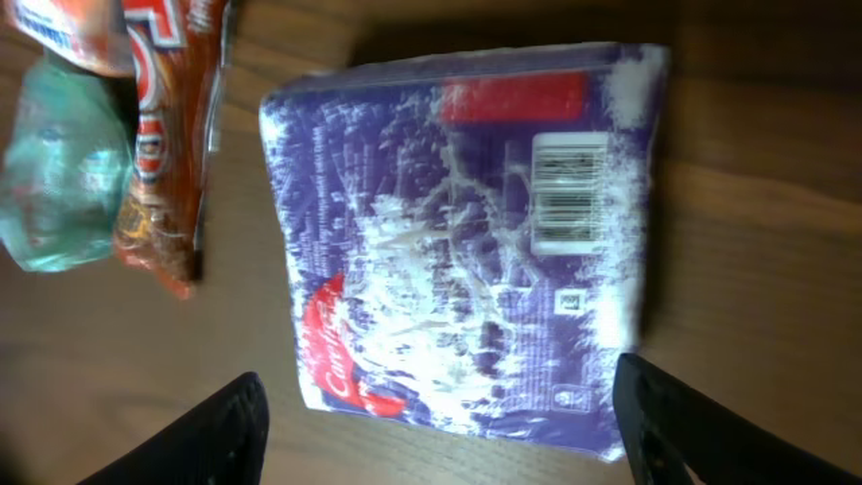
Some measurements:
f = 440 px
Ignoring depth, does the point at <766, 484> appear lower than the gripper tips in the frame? Yes.
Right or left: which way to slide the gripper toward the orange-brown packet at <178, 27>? Left.
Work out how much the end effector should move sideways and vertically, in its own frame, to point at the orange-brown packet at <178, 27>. Left: 0.097m, up: 0.077m.
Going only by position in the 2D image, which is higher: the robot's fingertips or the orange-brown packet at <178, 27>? The orange-brown packet at <178, 27>.
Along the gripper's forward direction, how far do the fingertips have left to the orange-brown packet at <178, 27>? Roughly 0.114m.
